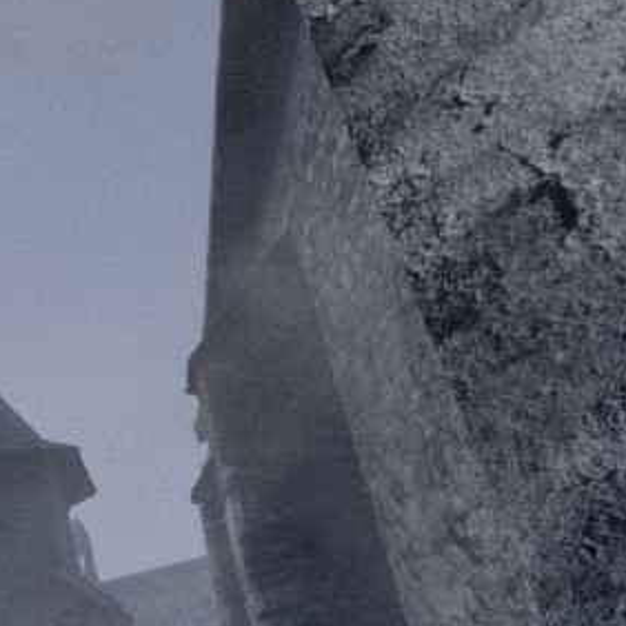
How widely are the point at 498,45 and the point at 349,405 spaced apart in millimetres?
4816

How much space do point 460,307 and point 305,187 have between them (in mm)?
5058

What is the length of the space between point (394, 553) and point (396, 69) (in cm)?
467

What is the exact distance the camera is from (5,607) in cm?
1231

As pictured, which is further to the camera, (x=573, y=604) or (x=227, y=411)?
(x=227, y=411)

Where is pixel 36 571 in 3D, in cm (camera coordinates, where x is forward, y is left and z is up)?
(1305, 518, -489)

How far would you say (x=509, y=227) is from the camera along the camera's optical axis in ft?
3.13

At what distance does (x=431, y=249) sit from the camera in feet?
3.38

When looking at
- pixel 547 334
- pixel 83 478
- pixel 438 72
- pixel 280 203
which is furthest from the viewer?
pixel 83 478

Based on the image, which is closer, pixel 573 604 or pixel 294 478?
pixel 573 604

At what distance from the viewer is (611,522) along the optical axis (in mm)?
808

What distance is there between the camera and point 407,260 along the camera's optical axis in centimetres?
106

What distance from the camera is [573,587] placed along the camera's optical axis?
2.69 feet

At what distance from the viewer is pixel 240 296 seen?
6174 mm

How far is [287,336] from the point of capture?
6.07m

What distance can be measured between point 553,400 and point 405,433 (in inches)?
151

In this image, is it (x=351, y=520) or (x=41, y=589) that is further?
(x=41, y=589)

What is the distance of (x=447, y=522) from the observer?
4208 millimetres

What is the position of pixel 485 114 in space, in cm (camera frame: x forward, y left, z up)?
(101, -24, 27)

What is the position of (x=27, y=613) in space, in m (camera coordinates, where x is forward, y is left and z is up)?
(12.54, 5.16, -5.48)

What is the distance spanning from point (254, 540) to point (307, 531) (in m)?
0.42

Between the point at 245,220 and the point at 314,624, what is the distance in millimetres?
4491

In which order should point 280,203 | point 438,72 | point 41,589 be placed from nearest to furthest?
point 438,72, point 280,203, point 41,589
